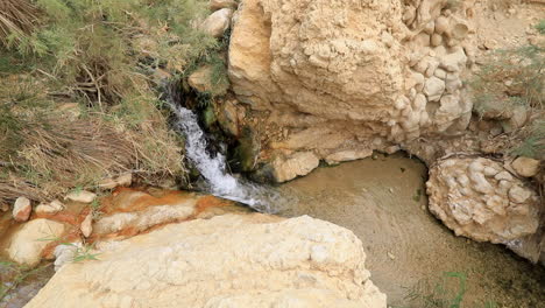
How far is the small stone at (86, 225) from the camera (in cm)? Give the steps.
Endpoints: (88, 214), (87, 237)
Actual span ~ 20.0 cm
Span in the image = sqrt((88 - 87)**2 + (237 - 214)**2) = 23 px
Focal length ~ 330 px
Distance from the camera = focal length * actual span / span in the image = 330 * 20.0 / 23 = 287.0 cm
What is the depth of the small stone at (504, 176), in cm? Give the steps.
Endpoints: (494, 176), (513, 177)
Actual span ~ 20.6 cm
Span in the image = sqrt((513 - 494)**2 + (177 - 176)**2) = 19 px
Distance from the camera = focal length * actual span / span in the image = 330 * 20.6 / 19 = 357.8 cm
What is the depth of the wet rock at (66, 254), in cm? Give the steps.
Endpoints: (53, 264), (83, 245)
Actual span ~ 26.4 cm
Span in the image = sqrt((83 - 53)**2 + (264 - 245)**2) = 36 px
Distance from the camera = focal length * actual span / span in the image = 330 * 26.4 / 36 = 242.0 cm
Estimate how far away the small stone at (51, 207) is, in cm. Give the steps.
Endpoints: (34, 211), (63, 204)
Actual span ~ 25.7 cm
Span in the image = sqrt((63 - 34)**2 + (211 - 204)**2) = 30 px
Distance from the camera = focal length * actual span / span in the image = 330 * 25.7 / 30 = 282.7 cm
